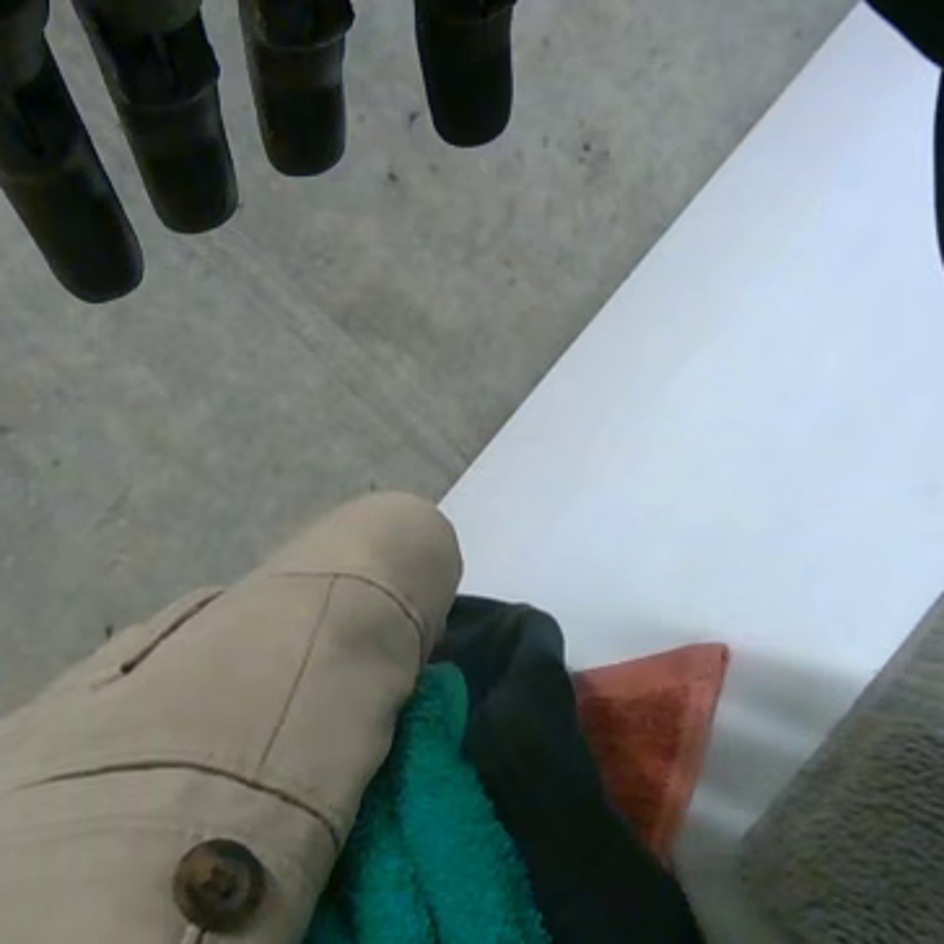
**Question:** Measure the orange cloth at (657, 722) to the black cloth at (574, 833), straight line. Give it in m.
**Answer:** 0.083 metres

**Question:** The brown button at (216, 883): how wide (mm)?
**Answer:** 14 millimetres

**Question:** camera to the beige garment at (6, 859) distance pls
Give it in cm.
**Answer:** 18.5 centimetres

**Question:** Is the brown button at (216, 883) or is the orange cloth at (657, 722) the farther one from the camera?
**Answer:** The orange cloth

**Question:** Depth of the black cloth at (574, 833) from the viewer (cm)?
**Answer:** 21.7 centimetres

